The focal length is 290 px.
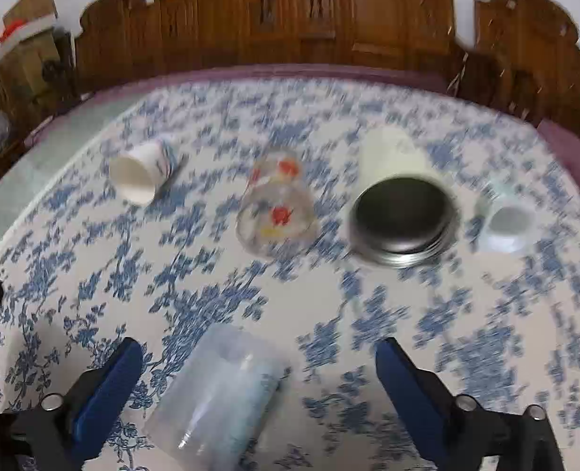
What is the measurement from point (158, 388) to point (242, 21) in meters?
1.43

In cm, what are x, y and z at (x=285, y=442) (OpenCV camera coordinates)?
(0.1, 13.2, 15.3)

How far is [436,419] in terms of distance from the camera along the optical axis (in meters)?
0.07

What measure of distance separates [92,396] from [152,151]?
1.000 ft

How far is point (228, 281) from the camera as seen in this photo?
24.4cm

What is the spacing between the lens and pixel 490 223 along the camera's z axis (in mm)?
237

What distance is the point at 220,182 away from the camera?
1.125 ft

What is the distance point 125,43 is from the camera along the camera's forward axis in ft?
3.92

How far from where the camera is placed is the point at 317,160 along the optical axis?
1.199 ft

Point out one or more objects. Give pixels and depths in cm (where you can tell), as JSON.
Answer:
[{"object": "translucent plastic cup", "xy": [218, 396]}, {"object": "white paper cup", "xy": [139, 173], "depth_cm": 30.1}, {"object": "small white cup", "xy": [507, 220], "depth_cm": 22.9}, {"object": "cream steel-lined mug", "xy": [398, 197], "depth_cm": 24.0}]

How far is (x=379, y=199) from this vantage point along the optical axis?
23.5 centimetres

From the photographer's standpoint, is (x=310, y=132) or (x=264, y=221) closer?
(x=264, y=221)

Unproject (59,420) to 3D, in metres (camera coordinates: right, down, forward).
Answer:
(-0.064, 0.051, 0.050)

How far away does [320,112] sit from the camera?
0.47 m

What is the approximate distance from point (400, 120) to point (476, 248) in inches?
11.25

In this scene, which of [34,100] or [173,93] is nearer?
[173,93]

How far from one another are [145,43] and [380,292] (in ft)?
5.51

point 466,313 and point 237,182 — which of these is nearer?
point 466,313
